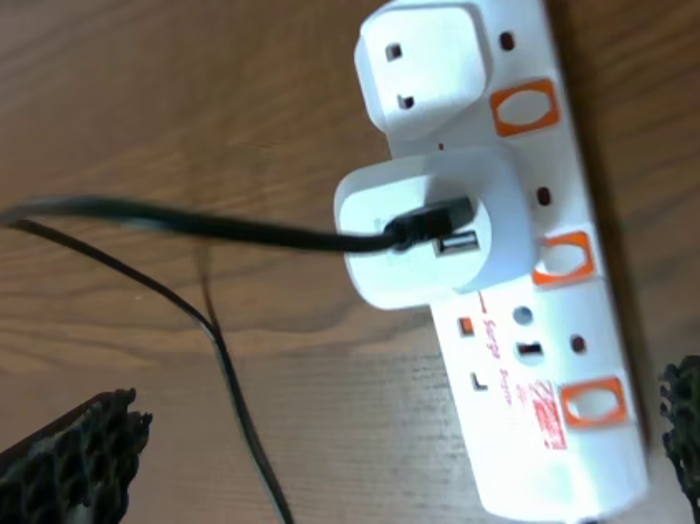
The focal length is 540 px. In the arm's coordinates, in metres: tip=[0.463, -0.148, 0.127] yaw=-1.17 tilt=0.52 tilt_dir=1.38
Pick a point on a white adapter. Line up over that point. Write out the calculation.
White adapter: at (457, 60)
Spot straight below the gripper: (512, 281)
Offset right in the image: about -0.021 m
Offset up in the image: about 0.076 m
Image right, in the arm's axes = (cos(yaw), sin(yaw)) = (cos(-1.17), sin(-1.17)) = (0.390, -0.921)
Image up, in the arm's axes = (-sin(yaw), cos(yaw)) = (0.921, 0.390)
Move = offset right * image right + offset up * image up = -0.021 * (0.390, -0.921) + 0.076 * (0.921, 0.390) = (0.062, 0.049) m
Target = tip + move = (0.463, -0.148) + (0.062, 0.049) = (0.525, -0.099) m
Distance to move = sqrt(0.062^2 + 0.049^2) = 0.079 m
Lined up already (within 0.02 m)? 0.079 >= 0.02, so no
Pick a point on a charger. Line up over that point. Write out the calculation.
Charger: at (409, 276)
Spot straight below the gripper: (512, 281)
Offset right in the image: about -0.029 m
Offset up in the image: about 0.004 m
Image right, in the arm's axes = (cos(yaw), sin(yaw)) = (cos(-1.17), sin(-1.17)) = (0.390, -0.921)
Image up, in the arm's axes = (-sin(yaw), cos(yaw)) = (0.921, 0.390)
Move = offset right * image right + offset up * image up = -0.029 * (0.390, -0.921) + 0.004 * (0.921, 0.390) = (-0.008, 0.028) m
Target = tip + move = (0.463, -0.148) + (-0.008, 0.028) = (0.455, -0.120) m
Distance to move = sqrt((-0.008)^2 + 0.028^2) = 0.029 m
Lined up already (within 0.02 m)? 0.029 >= 0.02, so no
